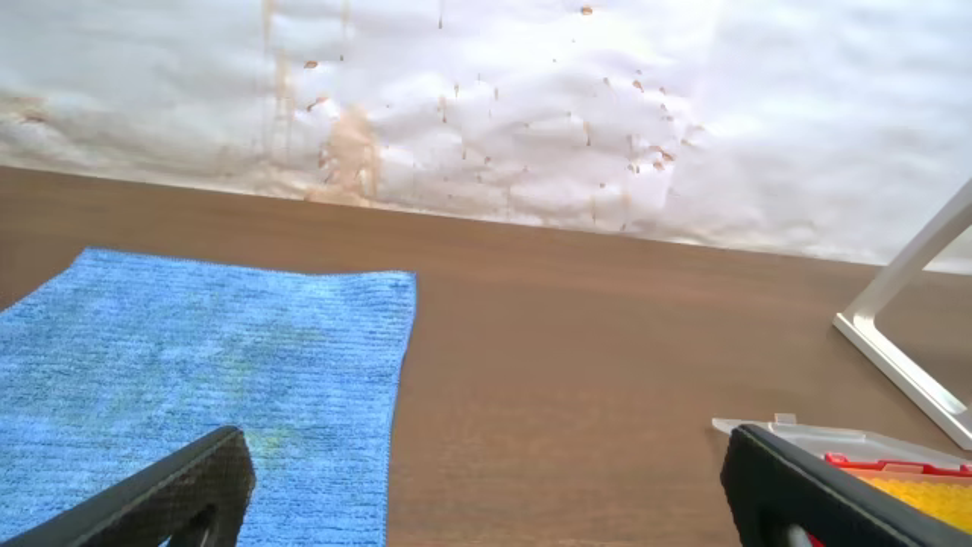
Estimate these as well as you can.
Give the along-axis distance from the fingertip plane to the cloth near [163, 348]. Measure in inches. Digits only. Answer: 8.0
Left of the end effector or right of it, where's the cloth? Answer: left
